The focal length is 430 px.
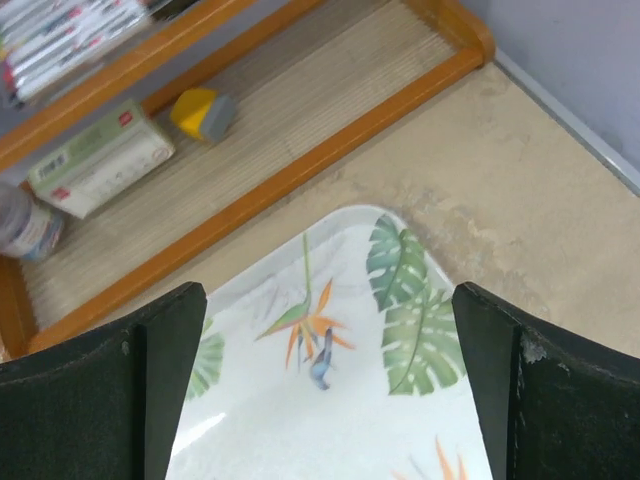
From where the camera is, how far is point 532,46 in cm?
34.4

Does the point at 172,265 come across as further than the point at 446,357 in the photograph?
Yes

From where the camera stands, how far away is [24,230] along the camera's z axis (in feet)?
1.253

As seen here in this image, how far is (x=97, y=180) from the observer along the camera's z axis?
38.9 centimetres

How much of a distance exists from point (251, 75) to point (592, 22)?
0.984 feet

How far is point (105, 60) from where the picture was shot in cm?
26.9

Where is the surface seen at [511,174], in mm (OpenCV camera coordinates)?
(153, -52, 340)

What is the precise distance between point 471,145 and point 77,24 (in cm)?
29.9

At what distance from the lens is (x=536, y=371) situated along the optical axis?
0.291 ft

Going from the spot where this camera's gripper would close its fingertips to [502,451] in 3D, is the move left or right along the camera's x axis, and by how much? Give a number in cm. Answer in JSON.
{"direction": "right", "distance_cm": 4.3}

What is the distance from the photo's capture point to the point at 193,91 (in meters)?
0.412

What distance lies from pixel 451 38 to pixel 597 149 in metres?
0.160

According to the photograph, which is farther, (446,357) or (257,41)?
(257,41)

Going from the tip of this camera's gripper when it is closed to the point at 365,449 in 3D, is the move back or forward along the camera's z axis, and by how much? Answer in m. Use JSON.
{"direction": "forward", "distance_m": 0.145}

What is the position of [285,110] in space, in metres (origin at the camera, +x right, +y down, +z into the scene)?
(-0.033, -0.125, 0.419)

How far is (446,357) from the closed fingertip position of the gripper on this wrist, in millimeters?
188

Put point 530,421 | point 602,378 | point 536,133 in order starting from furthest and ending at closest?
point 536,133 > point 530,421 > point 602,378

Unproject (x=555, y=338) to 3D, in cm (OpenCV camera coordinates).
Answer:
(5.2, 2.2, 9.3)

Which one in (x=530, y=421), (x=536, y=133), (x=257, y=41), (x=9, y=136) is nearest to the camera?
(x=530, y=421)

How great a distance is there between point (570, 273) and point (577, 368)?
26.3 cm

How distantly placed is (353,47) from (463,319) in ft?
1.173

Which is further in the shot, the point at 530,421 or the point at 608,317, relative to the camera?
the point at 608,317

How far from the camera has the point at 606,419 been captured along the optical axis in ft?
0.215

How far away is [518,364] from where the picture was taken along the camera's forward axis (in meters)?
0.097

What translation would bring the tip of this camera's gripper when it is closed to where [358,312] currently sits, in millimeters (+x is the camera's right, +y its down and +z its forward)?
(26, 38, 181)

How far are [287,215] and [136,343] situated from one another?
0.284 metres

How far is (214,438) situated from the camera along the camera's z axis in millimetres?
323
